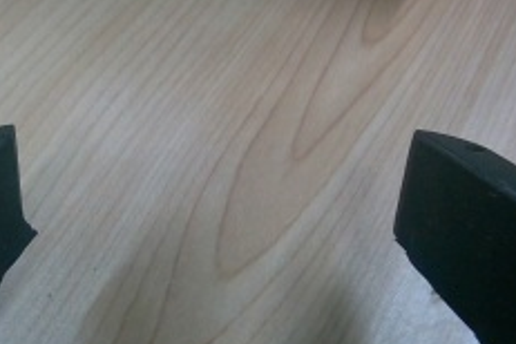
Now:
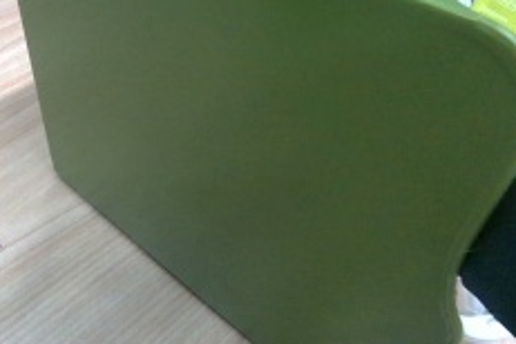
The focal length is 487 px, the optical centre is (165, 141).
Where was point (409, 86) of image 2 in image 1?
out of view
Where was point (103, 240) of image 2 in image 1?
out of view
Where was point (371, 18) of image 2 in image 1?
out of view
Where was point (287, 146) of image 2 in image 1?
out of view
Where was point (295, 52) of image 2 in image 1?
out of view
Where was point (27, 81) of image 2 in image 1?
out of view
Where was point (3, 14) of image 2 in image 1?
out of view
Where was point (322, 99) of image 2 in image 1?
out of view
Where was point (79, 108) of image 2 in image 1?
out of view
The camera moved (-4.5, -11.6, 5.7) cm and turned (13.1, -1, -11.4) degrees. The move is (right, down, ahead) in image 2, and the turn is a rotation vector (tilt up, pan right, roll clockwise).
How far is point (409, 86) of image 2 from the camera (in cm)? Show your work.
Match in image 1: out of view, so can't triangulate
Estimated depth ≈ 7.5 cm
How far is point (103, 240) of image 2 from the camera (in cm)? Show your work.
Match in image 1: out of view, so can't triangulate
Estimated depth ≈ 19.0 cm
